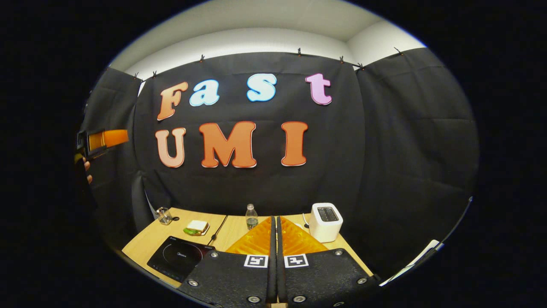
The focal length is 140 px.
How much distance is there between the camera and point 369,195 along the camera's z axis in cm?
75.4

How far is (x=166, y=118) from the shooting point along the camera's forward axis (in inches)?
27.87

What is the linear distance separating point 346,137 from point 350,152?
118mm

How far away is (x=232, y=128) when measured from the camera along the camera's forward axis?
2.564 ft

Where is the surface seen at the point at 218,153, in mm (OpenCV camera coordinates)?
(-342, -28, 789)

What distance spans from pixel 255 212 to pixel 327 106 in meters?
0.839

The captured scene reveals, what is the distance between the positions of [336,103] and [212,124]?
2.720ft

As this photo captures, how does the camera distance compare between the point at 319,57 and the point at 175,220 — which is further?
the point at 319,57

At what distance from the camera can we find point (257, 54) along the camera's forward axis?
730 mm

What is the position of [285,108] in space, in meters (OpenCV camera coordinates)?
(0.071, -0.341, 0.793)

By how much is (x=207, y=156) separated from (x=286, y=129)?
1.701 feet

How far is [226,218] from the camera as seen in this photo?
2.450 ft

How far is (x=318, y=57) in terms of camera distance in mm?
767

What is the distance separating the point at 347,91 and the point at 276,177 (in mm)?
870

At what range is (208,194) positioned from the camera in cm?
80.6

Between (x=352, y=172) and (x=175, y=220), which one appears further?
(x=352, y=172)

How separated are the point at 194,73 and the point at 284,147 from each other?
3.074 ft

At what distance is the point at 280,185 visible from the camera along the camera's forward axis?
33.34 inches

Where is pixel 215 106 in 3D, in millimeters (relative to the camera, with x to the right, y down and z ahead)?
(-367, -357, 744)

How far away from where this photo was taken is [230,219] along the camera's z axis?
747 mm

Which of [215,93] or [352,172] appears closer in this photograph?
[215,93]
